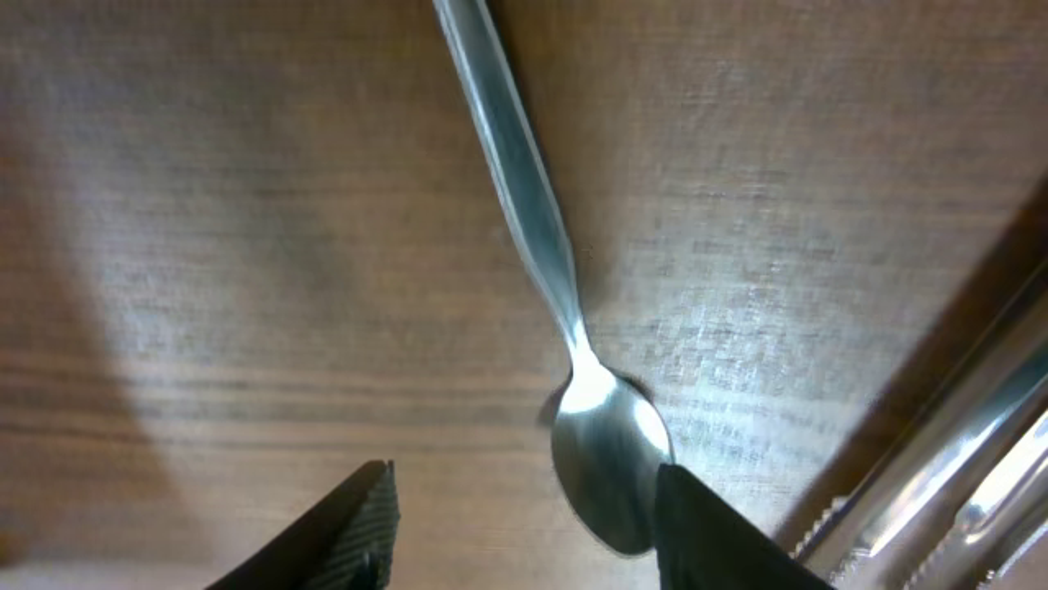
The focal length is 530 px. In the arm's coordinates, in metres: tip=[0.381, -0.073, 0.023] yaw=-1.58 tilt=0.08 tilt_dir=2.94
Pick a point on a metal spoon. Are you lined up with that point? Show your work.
Metal spoon: pixel (572, 385)
Going straight down, the gripper lands at: (521, 378)
Error right in the picture ≈ 0.012 m
Error up in the picture ≈ -0.001 m
Picture right, in the arm's axes = (cos(yaw), sin(yaw)) = (cos(-1.58), sin(-1.58)) = (-0.009, -1.000)
Picture up, in the arm's axes = (-sin(yaw), cos(yaw)) = (1.000, -0.009)
Move = error right × picture right + error up × picture up = 0.012 × (-0.009, -1.000) + (-0.001) × (1.000, -0.009) = (-0.001, -0.012) m
New position = tip + move = (0.381, -0.073) + (-0.001, -0.012) = (0.380, -0.085) m
Distance to move = √((-0.001)² + (-0.012)²) = 0.012 m
Lined up (within 0.02 m)? 0.012 < 0.02, so yes
